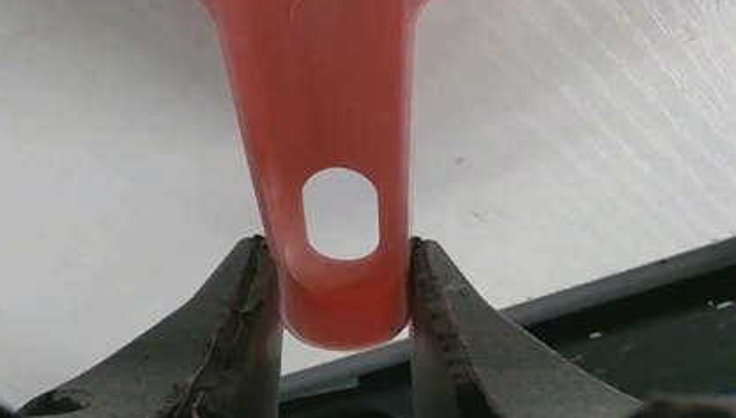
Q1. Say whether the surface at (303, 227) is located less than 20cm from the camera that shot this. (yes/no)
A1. yes

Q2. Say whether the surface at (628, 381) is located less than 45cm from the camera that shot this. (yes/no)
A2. yes

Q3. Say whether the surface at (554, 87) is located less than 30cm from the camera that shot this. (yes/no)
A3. yes

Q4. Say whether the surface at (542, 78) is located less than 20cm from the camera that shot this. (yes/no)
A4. yes

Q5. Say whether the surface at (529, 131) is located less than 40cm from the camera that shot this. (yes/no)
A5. yes

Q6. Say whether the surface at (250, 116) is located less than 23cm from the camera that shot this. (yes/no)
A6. yes

